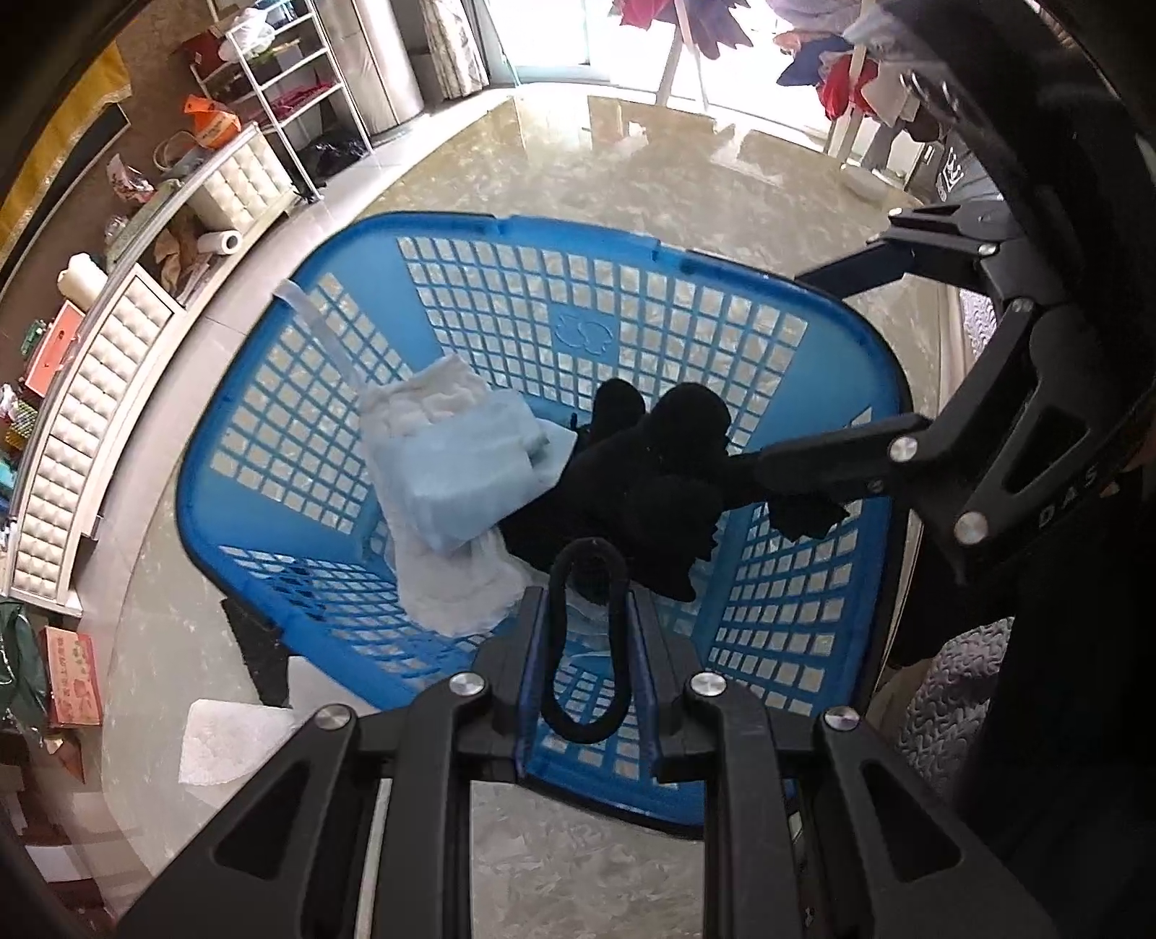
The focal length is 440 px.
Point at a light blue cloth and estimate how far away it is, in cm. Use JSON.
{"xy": [471, 467], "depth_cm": 18.0}
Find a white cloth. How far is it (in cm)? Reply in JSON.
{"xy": [463, 591], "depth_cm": 17.9}
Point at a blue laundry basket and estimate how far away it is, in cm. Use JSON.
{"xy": [551, 308], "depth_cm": 19.1}
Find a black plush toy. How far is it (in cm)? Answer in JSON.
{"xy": [668, 510], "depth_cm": 14.4}
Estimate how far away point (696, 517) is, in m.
0.141
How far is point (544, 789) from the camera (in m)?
0.095
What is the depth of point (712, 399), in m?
0.149
